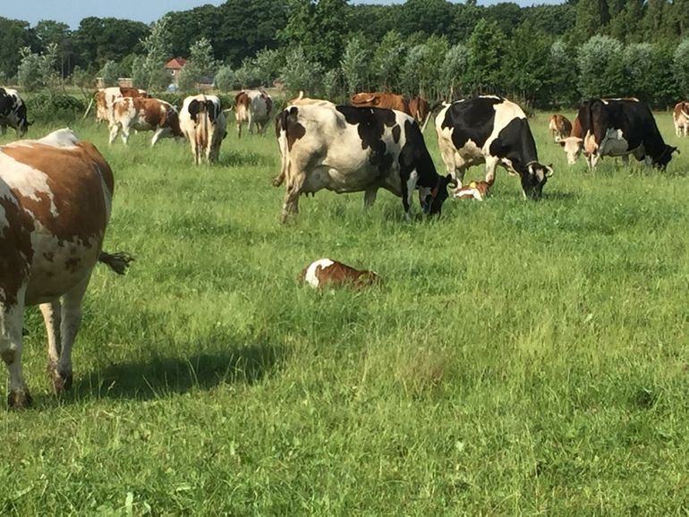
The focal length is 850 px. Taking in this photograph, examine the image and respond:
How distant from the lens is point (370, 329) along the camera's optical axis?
6820 millimetres

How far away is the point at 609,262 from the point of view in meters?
9.26

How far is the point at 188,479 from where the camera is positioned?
13.6ft

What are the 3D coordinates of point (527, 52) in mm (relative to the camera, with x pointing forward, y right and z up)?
(58219, 12543, 14138)

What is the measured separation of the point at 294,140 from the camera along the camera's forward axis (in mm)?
12242

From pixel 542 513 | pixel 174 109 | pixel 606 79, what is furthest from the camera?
pixel 606 79

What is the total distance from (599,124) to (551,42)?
5174 centimetres

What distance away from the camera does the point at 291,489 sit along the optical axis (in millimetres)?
4078

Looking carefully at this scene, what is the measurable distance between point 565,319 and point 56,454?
4.21m

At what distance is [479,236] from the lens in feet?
36.3

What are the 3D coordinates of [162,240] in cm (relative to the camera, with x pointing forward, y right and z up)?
(1043, -224, 23)

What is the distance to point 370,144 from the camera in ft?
40.7

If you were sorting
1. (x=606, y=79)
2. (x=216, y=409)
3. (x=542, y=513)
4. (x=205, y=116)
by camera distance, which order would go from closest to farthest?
(x=542, y=513), (x=216, y=409), (x=205, y=116), (x=606, y=79)

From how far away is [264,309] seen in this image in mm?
7246

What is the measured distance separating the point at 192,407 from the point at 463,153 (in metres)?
11.9

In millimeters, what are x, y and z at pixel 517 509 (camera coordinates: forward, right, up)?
(3928, 801, -1161)

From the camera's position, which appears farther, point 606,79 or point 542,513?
point 606,79

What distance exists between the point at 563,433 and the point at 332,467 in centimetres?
139

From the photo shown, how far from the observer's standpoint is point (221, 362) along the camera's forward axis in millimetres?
6191

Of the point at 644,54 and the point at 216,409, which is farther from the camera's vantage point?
the point at 644,54

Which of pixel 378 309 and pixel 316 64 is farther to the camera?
pixel 316 64

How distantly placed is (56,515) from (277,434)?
1.37 metres

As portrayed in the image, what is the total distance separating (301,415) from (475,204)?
8.94 m
